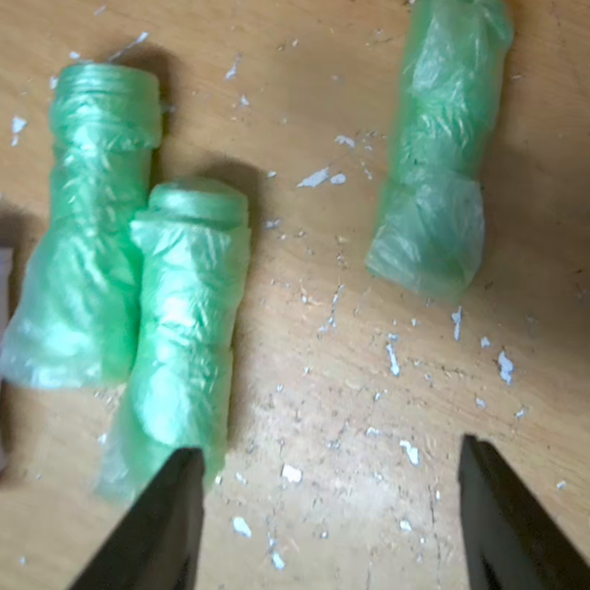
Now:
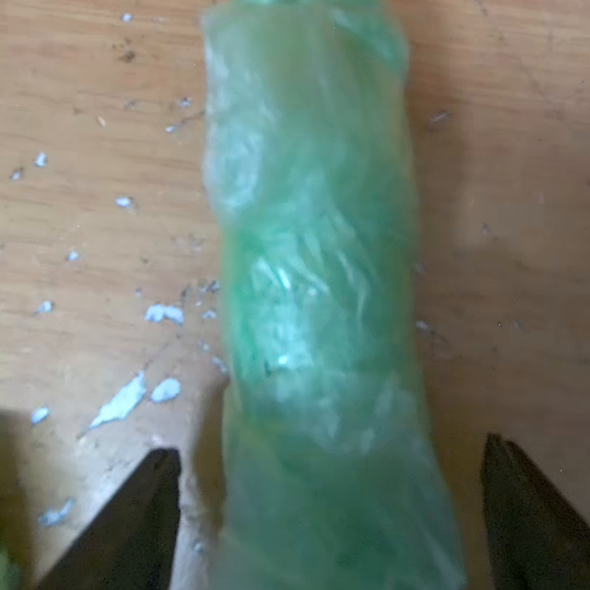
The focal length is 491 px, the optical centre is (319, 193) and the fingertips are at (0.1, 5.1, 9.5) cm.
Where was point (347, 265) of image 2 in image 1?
[462, 126]
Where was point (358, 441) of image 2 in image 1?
[449, 202]
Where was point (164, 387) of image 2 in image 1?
[337, 177]
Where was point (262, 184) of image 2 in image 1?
[437, 80]
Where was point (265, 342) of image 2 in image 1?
[417, 150]
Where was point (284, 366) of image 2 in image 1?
[423, 162]
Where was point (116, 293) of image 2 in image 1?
[321, 123]
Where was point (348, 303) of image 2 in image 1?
[458, 142]
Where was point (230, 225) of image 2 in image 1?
[415, 95]
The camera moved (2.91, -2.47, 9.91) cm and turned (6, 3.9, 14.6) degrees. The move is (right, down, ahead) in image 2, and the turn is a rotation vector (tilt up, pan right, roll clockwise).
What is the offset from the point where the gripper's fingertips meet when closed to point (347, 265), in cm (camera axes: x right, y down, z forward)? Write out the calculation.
Match in image 1: (462, 126)
Lens distortion: small, but non-square pixels can throw off triangulation
Depth ≈ 7.7 cm
Right of the camera = (x - centre x) · depth / focal length = (347 - 319) · 7.7 / 491 = 0.4 cm
Down from the camera = (y - centre y) · depth / focal length = (265 - 193) · 7.7 / 491 = 1.1 cm
From the fingertips = (right, down, depth) - fingertips = (0.4, 1.1, 7.7) - (0.1, 5.1, 9.5) = (0.3, -4.0, -1.8) cm
If I closed now, would that point be between the fingertips? no
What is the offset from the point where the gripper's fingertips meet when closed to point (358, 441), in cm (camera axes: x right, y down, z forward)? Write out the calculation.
Match in image 1: (449, 202)
Lens distortion: small
Corrected for the turn = (449, 202) rotated by (-6, -3.9, -14.6) degrees = (419, 224)
Disparity in y = 224 - 441 = -217 px
Pixels from centre = 224 - 193 = 31 px
Depth = (focal length · move down - pixels from centre · move ahead) / disparity = (491 · (-2.47) - 31 · 9.91) / (-217) = (-1212.77 - 307.21) / (-217) = -1519.98 / (-217) = 7.0 cm
Right of the camera ≈ 0.5 cm
Down from the camera ≈ 3.3 cm
From the fingertips = (right, down, depth) - fingertips = (0.5, 3.3, 7.0) - (0.1, 5.1, 9.5) = (0.4, -1.8, -2.5) cm
If I closed now, would that point be between the fingertips? no
